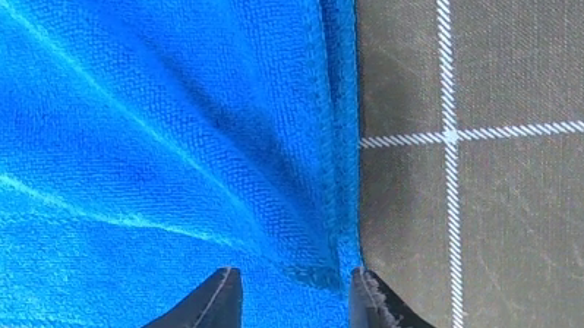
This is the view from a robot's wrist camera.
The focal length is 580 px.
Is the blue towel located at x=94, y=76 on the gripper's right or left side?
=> Left.
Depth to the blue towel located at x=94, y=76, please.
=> 6.3 in.
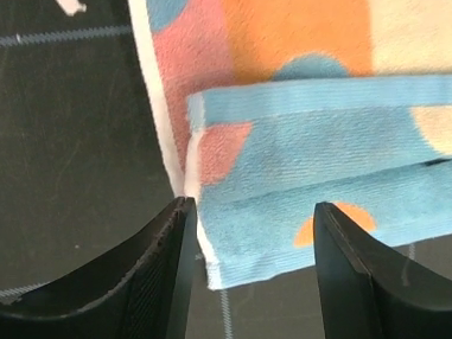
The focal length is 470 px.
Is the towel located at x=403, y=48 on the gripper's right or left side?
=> Right.
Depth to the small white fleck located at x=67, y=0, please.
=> 7.0 in.
